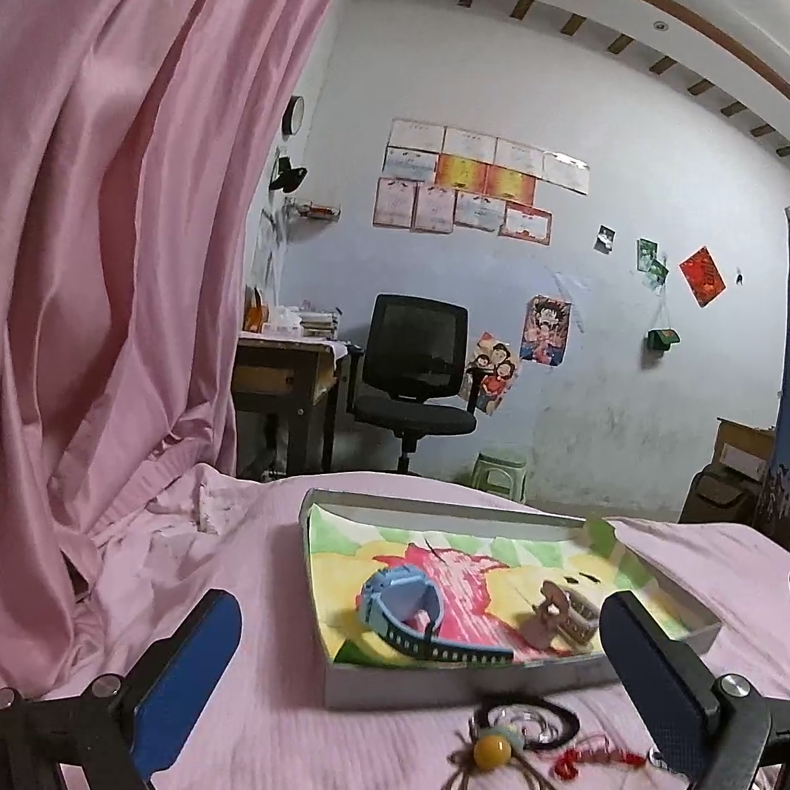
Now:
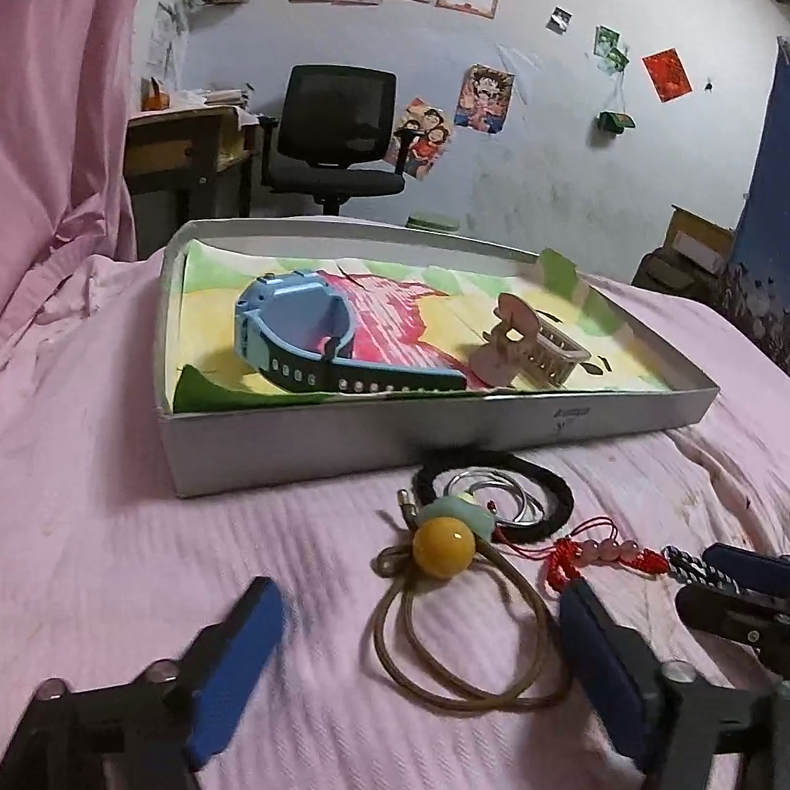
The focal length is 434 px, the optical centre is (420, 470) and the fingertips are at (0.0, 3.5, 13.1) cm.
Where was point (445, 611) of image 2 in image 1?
[487, 785]
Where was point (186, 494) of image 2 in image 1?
[330, 707]
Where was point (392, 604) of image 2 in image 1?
[457, 779]
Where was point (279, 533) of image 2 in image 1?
[391, 738]
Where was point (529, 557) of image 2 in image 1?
[545, 760]
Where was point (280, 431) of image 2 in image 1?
[396, 681]
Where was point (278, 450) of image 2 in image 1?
[393, 691]
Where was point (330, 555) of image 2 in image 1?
[421, 752]
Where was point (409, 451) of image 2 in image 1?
[474, 695]
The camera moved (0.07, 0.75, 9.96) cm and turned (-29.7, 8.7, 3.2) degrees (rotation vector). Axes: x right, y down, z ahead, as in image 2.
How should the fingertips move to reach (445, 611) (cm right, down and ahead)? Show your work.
Same point in image 1: (487, 785)
Lens distortion: too large to triangulate
Depth by eye ~ 11.4 cm
Right of the camera ~ 0.7 cm
Down from the camera ~ 3.9 cm
Offset = (right, down, depth) - fingertips = (0.7, 3.9, 11.4) - (0.0, 3.5, 13.1) = (0.7, 0.4, -1.7) cm
Is that point where the fingertips would close? yes
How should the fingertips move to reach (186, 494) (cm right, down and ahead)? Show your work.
Same point in image 1: (330, 707)
Lens distortion: too large to triangulate
Depth by eye ~ 12.9 cm
Right of the camera ~ -7.8 cm
Down from the camera ~ 0.8 cm
Offset = (right, down, depth) - fingertips = (-7.8, 0.8, 12.9) - (0.0, 3.5, 13.1) = (-7.8, -2.7, -0.2) cm
Is that point where the fingertips would close? no
